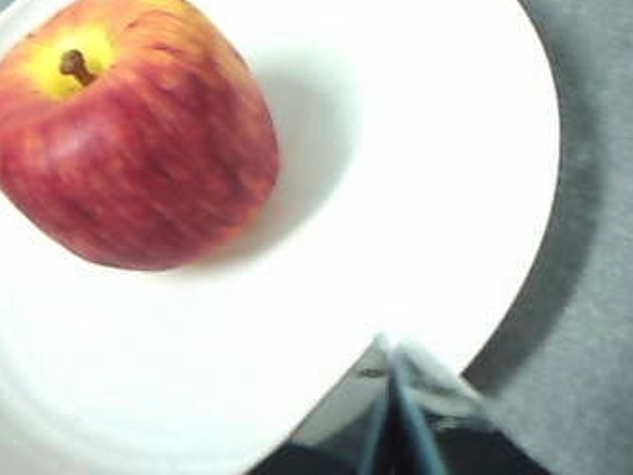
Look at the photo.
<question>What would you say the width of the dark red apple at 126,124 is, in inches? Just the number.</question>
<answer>2.7</answer>
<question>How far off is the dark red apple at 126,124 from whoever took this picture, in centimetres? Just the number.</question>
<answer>20.0</answer>
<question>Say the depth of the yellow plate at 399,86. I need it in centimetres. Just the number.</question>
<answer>26.9</answer>
